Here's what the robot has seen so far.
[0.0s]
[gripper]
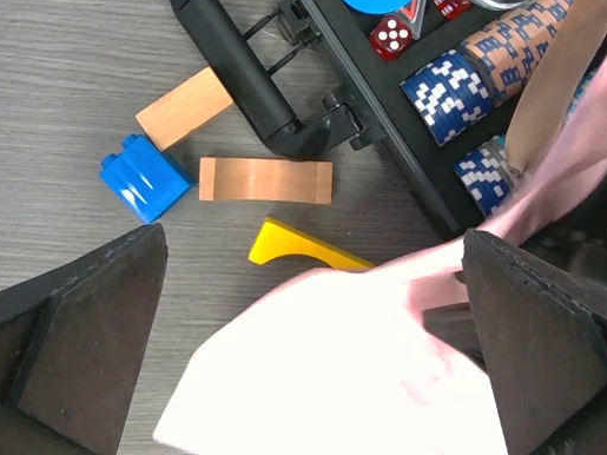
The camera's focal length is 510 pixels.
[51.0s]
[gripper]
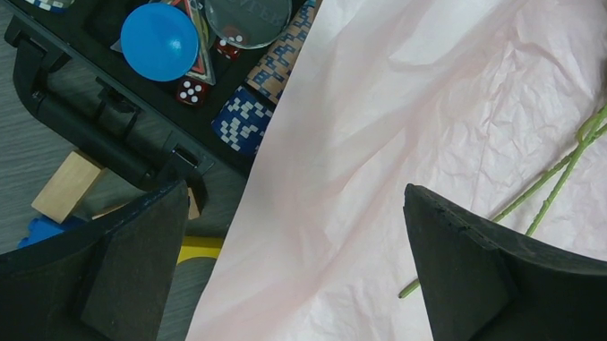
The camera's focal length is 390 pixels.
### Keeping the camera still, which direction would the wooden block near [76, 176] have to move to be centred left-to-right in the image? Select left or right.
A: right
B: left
A

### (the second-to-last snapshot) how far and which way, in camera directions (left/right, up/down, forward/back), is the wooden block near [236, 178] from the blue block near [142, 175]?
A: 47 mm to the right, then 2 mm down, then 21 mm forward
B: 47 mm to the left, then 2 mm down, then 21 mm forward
A

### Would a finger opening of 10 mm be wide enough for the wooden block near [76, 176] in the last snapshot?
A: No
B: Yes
A

